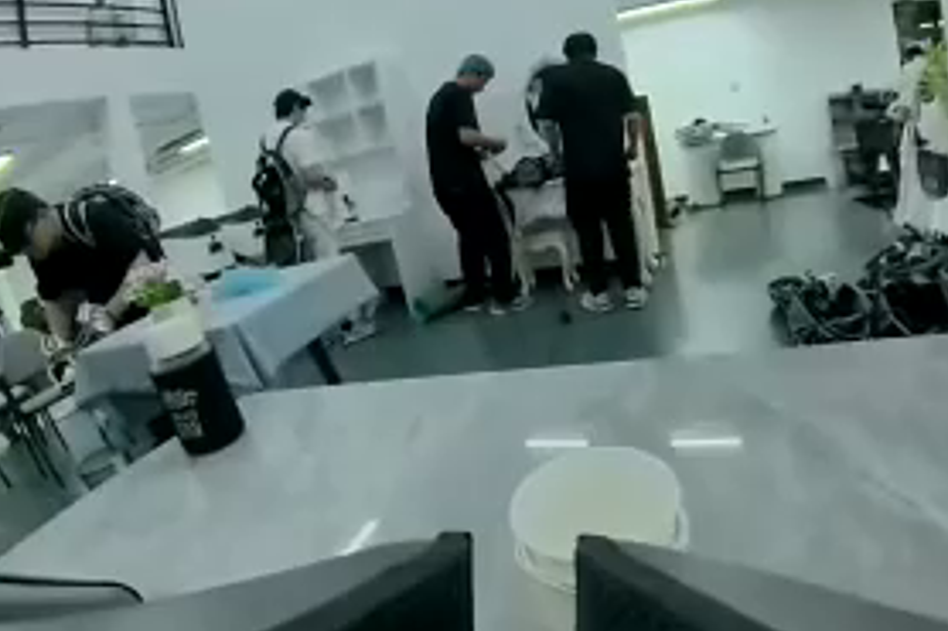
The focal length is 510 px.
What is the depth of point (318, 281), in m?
1.571
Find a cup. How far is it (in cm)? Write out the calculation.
Pixel: (598, 513)
Endpoints: (511, 541), (672, 475)
Size in pixels = sqrt((672 - 511)**2 + (541 - 475)**2) = 174 px
Real size ~ 7.4 cm
Depth = focal length * real size / size in pixels = 510 * 7.4 / 174 = 21.7 cm
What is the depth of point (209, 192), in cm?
456.8
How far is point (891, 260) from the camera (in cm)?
223.8
